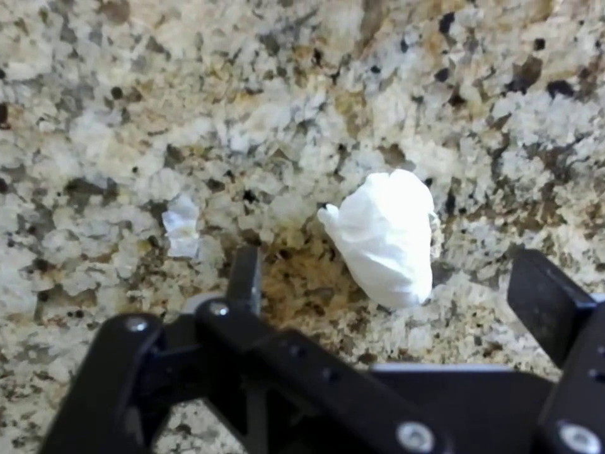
- the white garlic bulb @ <389, 239> range from camera: 16.8 cm.
- the skin flake @ <183, 227> depth: 20.0 cm.
- the point at <520, 224> or the point at <389, 55> in front: The point at <389, 55>.
- spatial distance the white garlic bulb @ <389, 239> to the point at <520, 224>: 8.5 cm.
- line length the point at <389, 55> to the skin flake @ <183, 227>: 11.1 cm.
- the point at <401, 189> z-depth: 17.8 cm.
